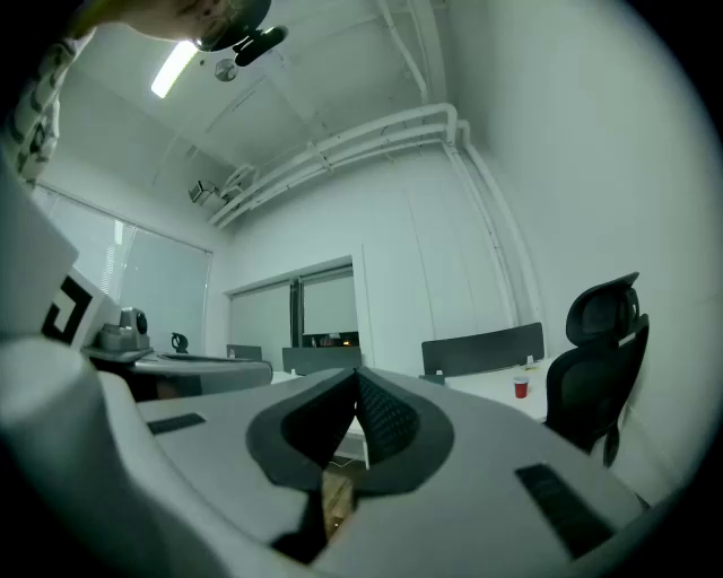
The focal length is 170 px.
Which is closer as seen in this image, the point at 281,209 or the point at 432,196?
the point at 432,196

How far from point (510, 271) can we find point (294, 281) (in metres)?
2.029

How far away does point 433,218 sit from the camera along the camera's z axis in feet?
4.223

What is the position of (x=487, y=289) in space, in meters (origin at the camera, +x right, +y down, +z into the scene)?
(0.898, 0.021, 1.054)

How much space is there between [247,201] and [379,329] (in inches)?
89.91

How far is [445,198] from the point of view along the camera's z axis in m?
1.280

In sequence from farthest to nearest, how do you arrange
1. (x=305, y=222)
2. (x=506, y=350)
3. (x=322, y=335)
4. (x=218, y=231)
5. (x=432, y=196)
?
1. (x=218, y=231)
2. (x=305, y=222)
3. (x=322, y=335)
4. (x=432, y=196)
5. (x=506, y=350)

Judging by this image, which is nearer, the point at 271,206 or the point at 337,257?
the point at 337,257

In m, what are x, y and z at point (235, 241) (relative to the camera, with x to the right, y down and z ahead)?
(-2.015, -0.734, 2.335)

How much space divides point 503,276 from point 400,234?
32.85 inches

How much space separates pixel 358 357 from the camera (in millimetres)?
1203

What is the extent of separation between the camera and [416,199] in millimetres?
1372

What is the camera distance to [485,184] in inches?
45.78

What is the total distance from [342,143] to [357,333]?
6.381 ft

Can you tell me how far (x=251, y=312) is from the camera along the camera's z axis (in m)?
2.058

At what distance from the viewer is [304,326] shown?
1.737 metres

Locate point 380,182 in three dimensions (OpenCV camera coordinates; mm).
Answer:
(190, -1044, 1546)

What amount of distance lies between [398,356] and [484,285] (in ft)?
2.654

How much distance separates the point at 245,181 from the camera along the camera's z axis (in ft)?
5.905

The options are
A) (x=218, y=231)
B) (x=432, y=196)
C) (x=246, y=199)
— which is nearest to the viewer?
(x=432, y=196)

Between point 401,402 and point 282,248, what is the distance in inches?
80.80

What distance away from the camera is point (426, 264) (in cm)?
124.3
